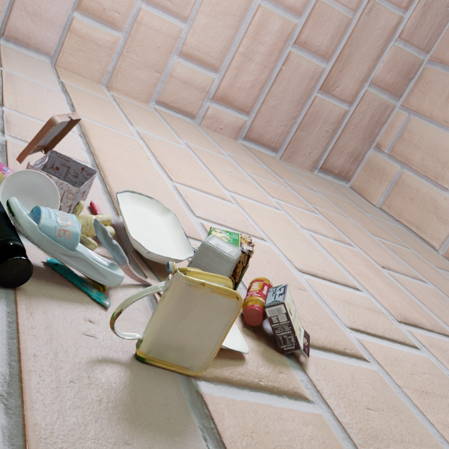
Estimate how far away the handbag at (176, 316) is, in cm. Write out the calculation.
Endpoints: (199, 269), (147, 363)
Physical size ≈ 16.5 cm
Apparent size = √((199 - 147)² + (363 - 269)²) = 107 px
Focal length ≈ 570 px
Depth = focal length × physical size / apparent size = 570 × 16.5 / 107 = 87.9 cm
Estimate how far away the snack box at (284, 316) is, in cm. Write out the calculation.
Endpoints: (274, 286), (305, 357)
Physical size ≈ 15.6 cm
Apparent size = √((305 - 274)² + (357 - 286)²) = 77 px
Depth = focal length × physical size / apparent size = 570 × 15.6 / 77 = 115.5 cm
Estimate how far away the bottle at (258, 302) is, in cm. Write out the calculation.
Endpoints: (262, 277), (249, 326)
Physical size ≈ 10.7 cm
Apparent size = √((262 - 249)² + (326 - 277)²) = 51 px
Depth = focal length × physical size / apparent size = 570 × 10.7 / 51 = 119.6 cm
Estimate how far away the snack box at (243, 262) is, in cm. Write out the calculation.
Endpoints: (210, 227), (239, 284)
Physical size ≈ 14.4 cm
Apparent size = √((239 - 210)² + (284 - 227)²) = 64 px
Depth = focal length × physical size / apparent size = 570 × 14.4 / 64 = 128.2 cm
